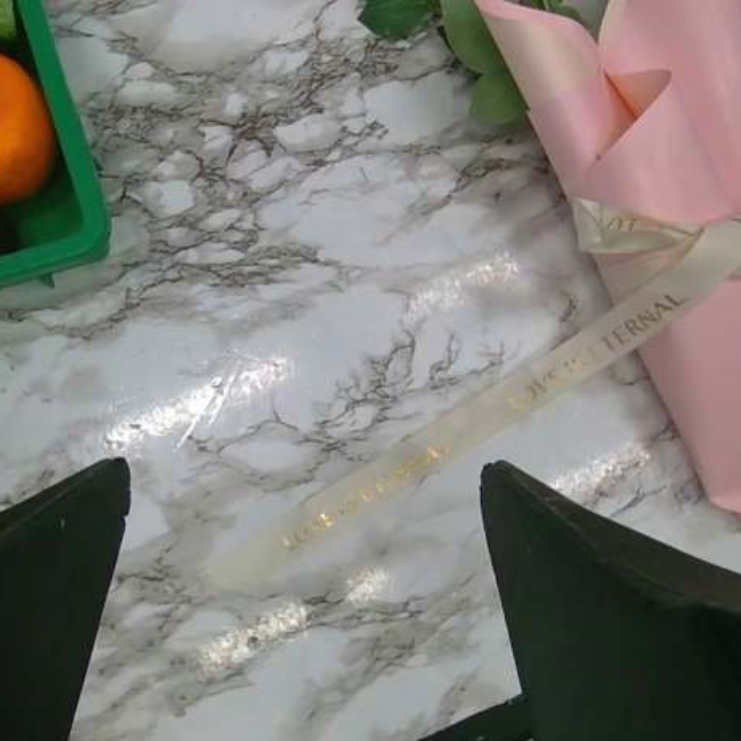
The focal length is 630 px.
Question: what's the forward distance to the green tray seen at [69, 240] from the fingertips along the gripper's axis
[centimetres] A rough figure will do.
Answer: around 18 centimetres

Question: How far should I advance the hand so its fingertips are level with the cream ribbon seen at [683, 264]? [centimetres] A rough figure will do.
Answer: around 17 centimetres

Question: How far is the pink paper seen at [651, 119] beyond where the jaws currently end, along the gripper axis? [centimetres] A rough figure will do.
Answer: around 22 centimetres

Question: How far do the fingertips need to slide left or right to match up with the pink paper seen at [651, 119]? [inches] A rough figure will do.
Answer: right 6 inches

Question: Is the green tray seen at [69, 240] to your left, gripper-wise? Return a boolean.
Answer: true

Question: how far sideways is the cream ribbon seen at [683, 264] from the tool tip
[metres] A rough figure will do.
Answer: right 0.18 metres

